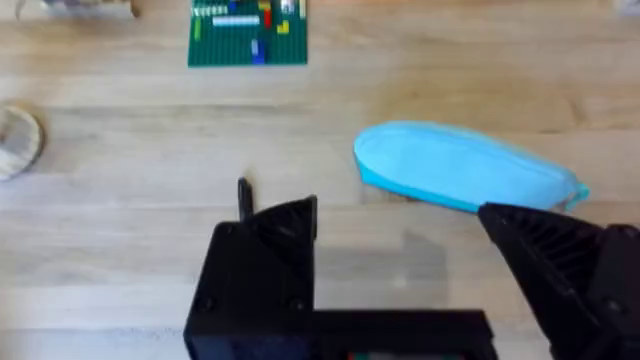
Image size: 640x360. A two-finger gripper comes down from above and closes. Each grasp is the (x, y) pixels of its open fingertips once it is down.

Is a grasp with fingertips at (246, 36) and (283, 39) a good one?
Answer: No

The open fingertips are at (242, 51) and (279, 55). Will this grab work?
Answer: Yes

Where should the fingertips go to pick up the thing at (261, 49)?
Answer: [[247, 50], [275, 55]]

